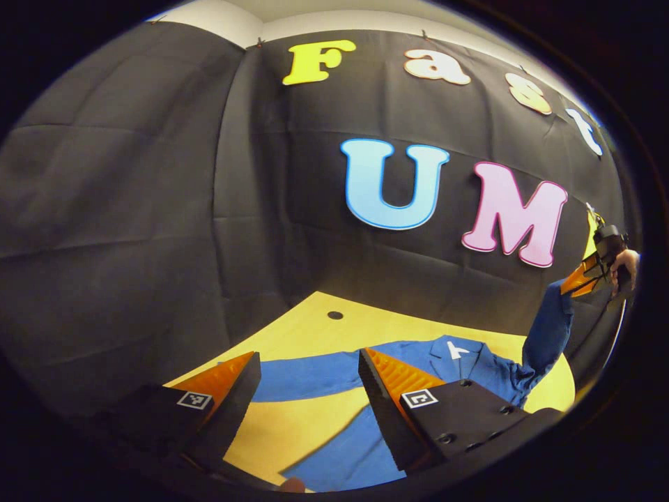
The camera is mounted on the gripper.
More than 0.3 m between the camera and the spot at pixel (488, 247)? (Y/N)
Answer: Y
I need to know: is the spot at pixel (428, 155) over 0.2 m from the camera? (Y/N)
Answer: Y
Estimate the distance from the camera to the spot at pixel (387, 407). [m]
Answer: 0.078 m
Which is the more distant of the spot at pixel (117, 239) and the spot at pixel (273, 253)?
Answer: the spot at pixel (273, 253)
